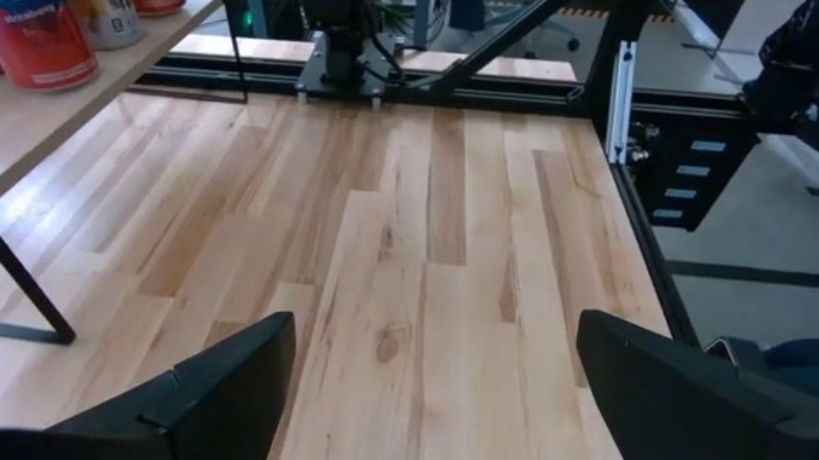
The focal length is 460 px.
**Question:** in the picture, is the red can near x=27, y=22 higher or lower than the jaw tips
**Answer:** higher

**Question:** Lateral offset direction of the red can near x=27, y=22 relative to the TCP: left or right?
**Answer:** left

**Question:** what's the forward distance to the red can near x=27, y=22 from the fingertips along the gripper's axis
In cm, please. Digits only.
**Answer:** 27.3

